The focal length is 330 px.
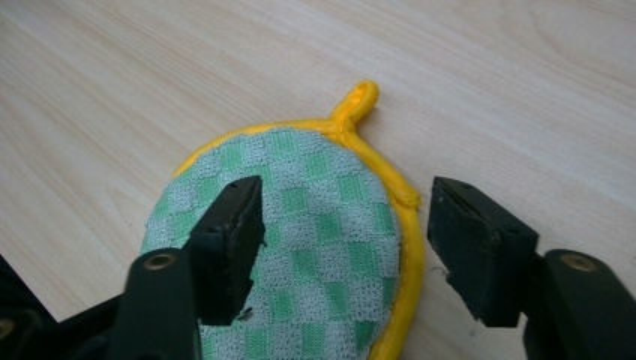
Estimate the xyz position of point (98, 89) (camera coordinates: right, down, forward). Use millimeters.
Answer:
(-133, -55, 196)

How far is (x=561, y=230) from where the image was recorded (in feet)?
0.416

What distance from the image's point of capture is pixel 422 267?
4.86 inches

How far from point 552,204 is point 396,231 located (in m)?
0.069

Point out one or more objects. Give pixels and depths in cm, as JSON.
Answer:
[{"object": "pot holder", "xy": [323, 218], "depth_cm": 11.6}]

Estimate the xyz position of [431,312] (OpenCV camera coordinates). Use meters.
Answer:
(0.045, 0.053, 0.128)

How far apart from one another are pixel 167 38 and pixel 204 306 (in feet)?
0.592

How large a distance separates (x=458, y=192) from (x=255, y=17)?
157 millimetres

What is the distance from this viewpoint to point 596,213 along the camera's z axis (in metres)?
0.126

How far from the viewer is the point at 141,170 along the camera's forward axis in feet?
0.572

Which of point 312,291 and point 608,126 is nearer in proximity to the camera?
point 312,291

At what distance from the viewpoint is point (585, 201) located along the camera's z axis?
12.8 cm

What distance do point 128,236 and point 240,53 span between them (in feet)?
0.374

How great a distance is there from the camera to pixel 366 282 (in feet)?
0.349

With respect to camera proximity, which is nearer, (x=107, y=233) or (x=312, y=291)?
(x=312, y=291)

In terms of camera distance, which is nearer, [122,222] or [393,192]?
[393,192]

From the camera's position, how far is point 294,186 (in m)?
0.121

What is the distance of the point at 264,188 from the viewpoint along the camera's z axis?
0.404ft
